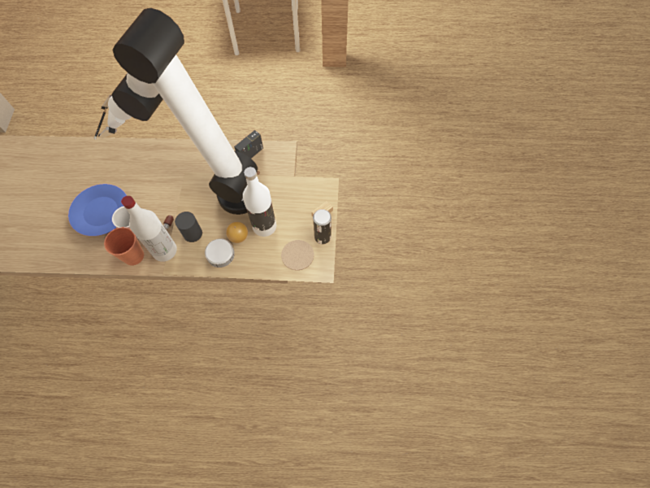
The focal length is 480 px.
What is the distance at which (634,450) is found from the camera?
1.993 m

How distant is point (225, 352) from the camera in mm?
2187

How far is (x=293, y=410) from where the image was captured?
6.811 feet

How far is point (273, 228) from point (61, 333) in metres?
1.380

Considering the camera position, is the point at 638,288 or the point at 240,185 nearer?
the point at 240,185

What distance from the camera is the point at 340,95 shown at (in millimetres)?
2832

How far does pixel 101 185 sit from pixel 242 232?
0.524 meters

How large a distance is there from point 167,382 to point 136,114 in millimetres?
1301

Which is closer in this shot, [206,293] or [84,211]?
[84,211]

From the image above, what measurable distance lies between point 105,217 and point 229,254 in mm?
444

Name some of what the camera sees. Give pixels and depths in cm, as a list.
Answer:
- bottle (149, 231): 130.5 cm
- coaster (297, 254): 147.0 cm
- can (322, 226): 137.7 cm
- cup (122, 244): 145.6 cm

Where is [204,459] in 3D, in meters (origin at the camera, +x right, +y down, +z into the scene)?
(-0.502, 0.897, 1.996)

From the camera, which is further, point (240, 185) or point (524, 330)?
point (524, 330)

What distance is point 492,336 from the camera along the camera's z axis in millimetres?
2205

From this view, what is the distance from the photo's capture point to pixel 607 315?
2240mm

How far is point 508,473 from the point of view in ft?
6.432

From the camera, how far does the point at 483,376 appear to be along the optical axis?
6.983 feet

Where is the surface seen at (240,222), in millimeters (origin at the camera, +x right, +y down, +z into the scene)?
(-260, -66, 1471)
